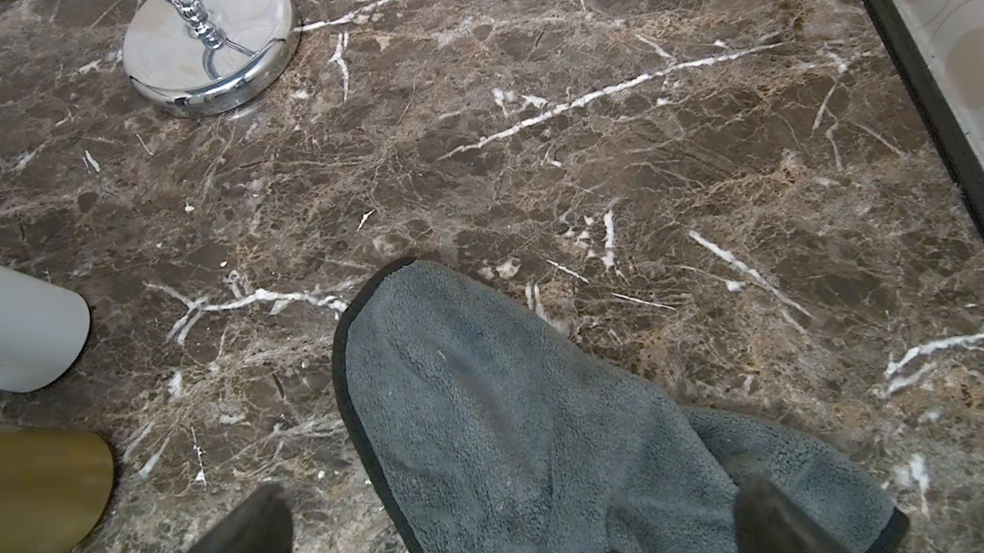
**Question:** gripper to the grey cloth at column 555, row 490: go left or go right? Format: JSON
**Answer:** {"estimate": "right"}

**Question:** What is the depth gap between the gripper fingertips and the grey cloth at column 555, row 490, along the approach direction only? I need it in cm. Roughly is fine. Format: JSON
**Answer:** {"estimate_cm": 10}

